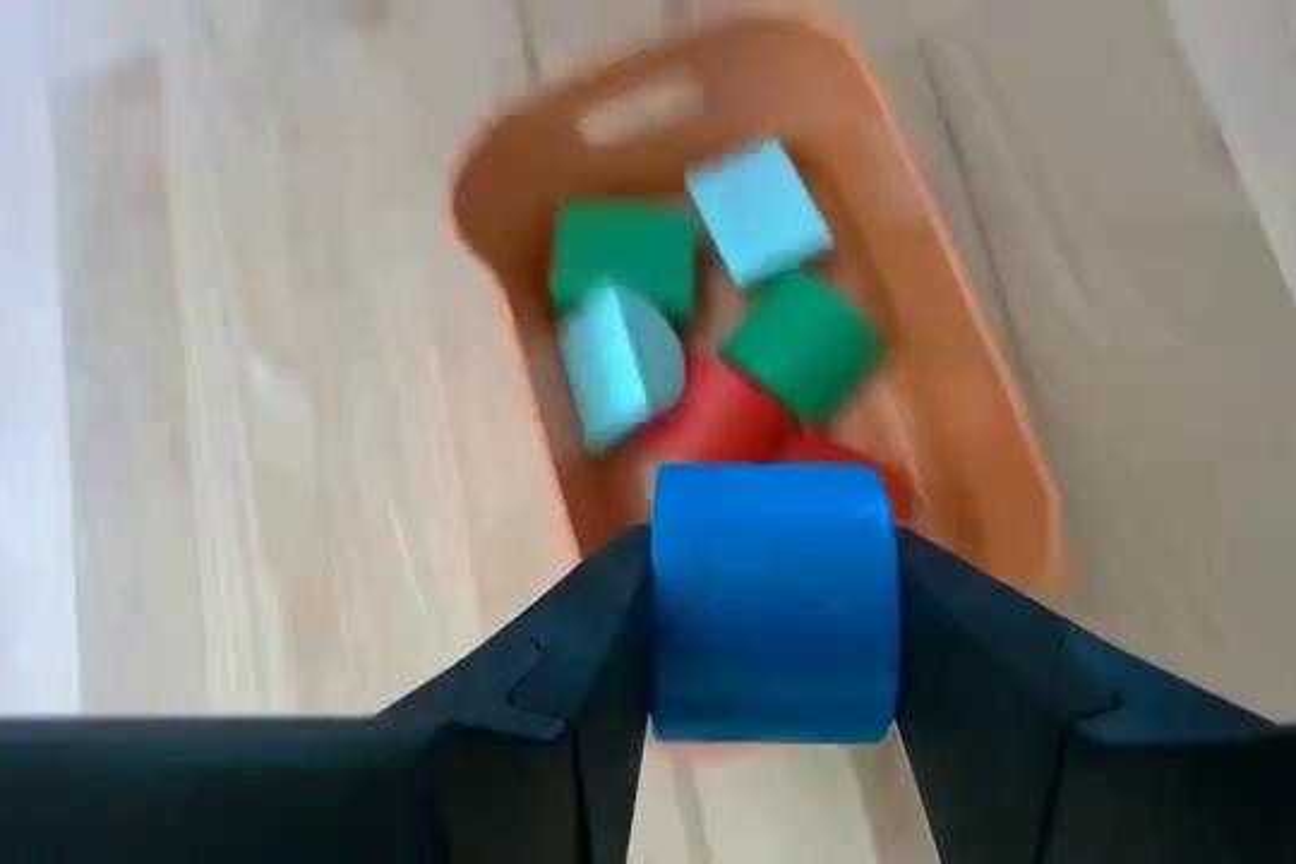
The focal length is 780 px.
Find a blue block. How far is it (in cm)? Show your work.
Position in the image: (774, 598)
Opposite edges: (775, 464), (775, 740)
Apparent size = 740 - 464 = 276 px
Physical size ≈ 3.4 cm
Depth = focal length × physical size / apparent size = 780 × 3.4 / 276 = 9.6 cm
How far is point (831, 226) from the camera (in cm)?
22.1
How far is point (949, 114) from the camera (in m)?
0.229
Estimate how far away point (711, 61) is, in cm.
19.2
